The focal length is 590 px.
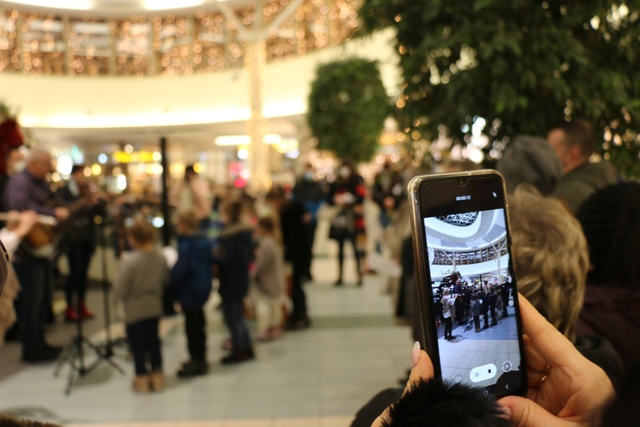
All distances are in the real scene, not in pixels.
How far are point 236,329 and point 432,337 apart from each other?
4618 millimetres

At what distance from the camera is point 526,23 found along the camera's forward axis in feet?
9.88

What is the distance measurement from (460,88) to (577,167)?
86cm

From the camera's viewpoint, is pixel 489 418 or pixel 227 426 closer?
pixel 489 418

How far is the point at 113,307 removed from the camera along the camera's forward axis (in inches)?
306

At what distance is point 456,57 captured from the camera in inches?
127

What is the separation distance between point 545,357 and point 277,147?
2262cm

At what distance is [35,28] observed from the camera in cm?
2164

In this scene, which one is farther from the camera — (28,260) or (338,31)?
(338,31)

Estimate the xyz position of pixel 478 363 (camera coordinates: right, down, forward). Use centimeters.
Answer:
(28, 27, 106)

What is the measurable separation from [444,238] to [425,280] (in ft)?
0.30

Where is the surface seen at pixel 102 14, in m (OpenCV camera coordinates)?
(-8.36, -7.64, 22.77)

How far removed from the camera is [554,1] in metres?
3.11

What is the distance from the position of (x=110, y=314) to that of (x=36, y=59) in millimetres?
17678

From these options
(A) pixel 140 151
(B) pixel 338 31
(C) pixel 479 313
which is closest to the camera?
(C) pixel 479 313

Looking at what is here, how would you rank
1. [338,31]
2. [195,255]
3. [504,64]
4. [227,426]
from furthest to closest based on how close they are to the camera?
[338,31], [195,255], [227,426], [504,64]

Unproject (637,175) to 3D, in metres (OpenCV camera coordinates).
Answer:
(1.91, -0.23, 3.57)

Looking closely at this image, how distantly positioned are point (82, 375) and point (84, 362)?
1.55ft

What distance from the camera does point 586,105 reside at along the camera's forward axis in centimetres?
311

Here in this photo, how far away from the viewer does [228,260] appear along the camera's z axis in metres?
5.41

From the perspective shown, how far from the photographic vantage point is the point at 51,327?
679cm

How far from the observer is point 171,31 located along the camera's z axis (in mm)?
23000

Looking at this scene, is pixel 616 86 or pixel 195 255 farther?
pixel 195 255
